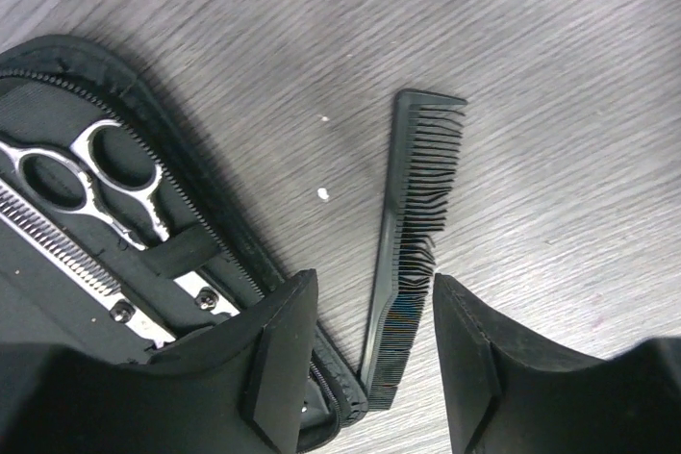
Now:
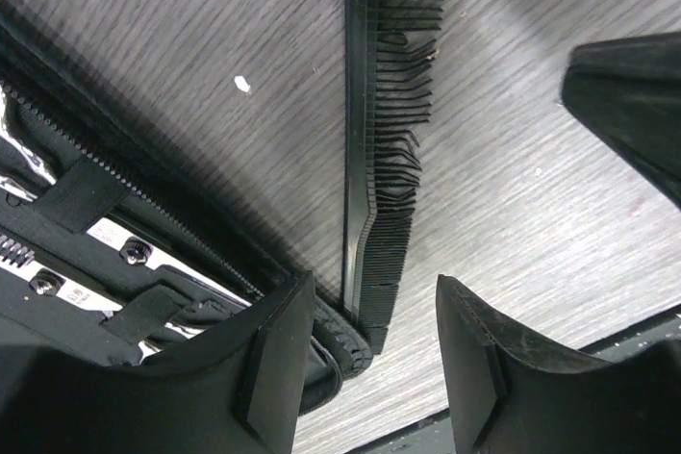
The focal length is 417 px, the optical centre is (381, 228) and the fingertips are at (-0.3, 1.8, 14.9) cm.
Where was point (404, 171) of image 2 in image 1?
[421, 264]
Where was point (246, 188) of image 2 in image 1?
[302, 264]
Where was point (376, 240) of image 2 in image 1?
[394, 316]
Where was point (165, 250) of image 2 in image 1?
[230, 301]
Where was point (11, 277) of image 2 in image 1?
[92, 302]
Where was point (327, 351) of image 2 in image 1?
[332, 395]
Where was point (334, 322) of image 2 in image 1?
[344, 377]
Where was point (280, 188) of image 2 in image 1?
[328, 268]
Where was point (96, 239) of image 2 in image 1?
[179, 286]
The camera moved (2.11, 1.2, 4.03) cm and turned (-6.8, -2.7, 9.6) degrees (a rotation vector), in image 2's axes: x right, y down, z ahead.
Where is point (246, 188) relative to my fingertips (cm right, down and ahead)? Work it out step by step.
In image 1: (302, 264)
Lens distortion: small
Corrected for the turn = (302, 264) rotated by (6.8, 2.7, -9.6) degrees = (325, 225)
Shift in x = 325 - 246 = 79 px
Pixels from centre = 325 - 381 = -56 px
Depth = (focal length · move right - pixels from centre · move ahead) / shift = (417 · 2.11 - (-56) · 4.03) / 79 = (879.87 - (-225.68)) / 79 = 1105.55 / 79 = 14.0 cm
Right of the camera = (x - centre x) · depth / focal length = (246 - 381) · 14.0 / 417 = -4.5 cm
Down from the camera = (y - centre y) · depth / focal length = (188 - 228) · 14.0 / 417 = -1.3 cm
Offset = (right, down, depth) - fingertips = (-4.5, -1.3, 14.0) - (-0.3, 1.8, 14.9) = (-4.2, -3.1, -0.9) cm
Between the fingers? no
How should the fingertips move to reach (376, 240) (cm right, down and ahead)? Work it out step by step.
In image 1: (394, 316)
Lens distortion: small
Corrected for the turn = (394, 316) rotated by (6.8, 2.7, -9.6) degrees = (423, 261)
Shift in x = 423 - 376 = 47 px
Pixels from centre = 423 - 381 = 42 px
Depth = (focal length · move right - pixels from centre · move ahead) / shift = (417 · 2.11 - 42 · 4.03) / 47 = (879.87 - 169.26) / 47 = 710.61 / 47 = 15.1 cm
Right of the camera = (x - centre x) · depth / focal length = (376 - 381) · 15.1 / 417 = -0.2 cm
Down from the camera = (y - centre y) · depth / focal length = (240 - 228) · 15.1 / 417 = 0.4 cm
Offset = (right, down, depth) - fingertips = (-0.2, 0.4, 15.1) - (-0.3, 1.8, 14.9) = (0.1, -1.4, 0.2) cm
Between the fingers? maybe
